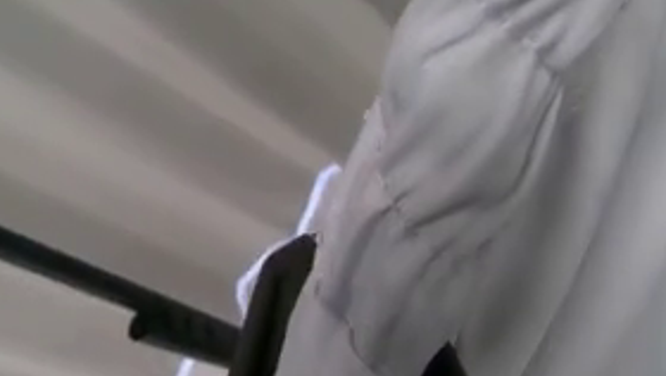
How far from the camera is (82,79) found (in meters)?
1.135

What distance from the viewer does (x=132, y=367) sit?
1473mm

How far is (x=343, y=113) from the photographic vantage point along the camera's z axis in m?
1.450

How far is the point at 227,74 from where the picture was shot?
125.8 cm

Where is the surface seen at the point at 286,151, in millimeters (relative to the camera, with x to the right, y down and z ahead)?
(-89, -65, 1431)

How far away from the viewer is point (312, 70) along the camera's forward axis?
4.473ft

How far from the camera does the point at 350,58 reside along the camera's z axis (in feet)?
4.586

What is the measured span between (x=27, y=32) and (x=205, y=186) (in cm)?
42.7

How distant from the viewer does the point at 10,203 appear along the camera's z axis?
1.164m

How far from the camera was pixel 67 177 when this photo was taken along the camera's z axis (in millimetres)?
1210

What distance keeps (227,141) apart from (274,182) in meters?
0.148

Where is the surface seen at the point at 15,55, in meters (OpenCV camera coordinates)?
(-0.443, -0.184, 1.057)

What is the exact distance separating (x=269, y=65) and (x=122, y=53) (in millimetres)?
257

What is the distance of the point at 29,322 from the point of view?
4.183 ft

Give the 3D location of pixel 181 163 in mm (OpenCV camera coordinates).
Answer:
(-260, -41, 1310)
